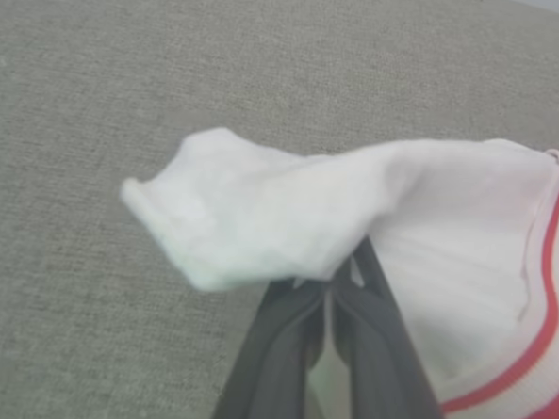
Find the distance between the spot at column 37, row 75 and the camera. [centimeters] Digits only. 21.5
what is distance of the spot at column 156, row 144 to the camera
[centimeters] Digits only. 19.5
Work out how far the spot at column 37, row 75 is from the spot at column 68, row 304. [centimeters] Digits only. 11.6
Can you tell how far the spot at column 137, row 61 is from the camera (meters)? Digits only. 0.228
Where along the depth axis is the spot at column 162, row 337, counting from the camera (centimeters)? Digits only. 14.9
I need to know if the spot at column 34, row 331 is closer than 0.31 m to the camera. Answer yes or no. Yes.
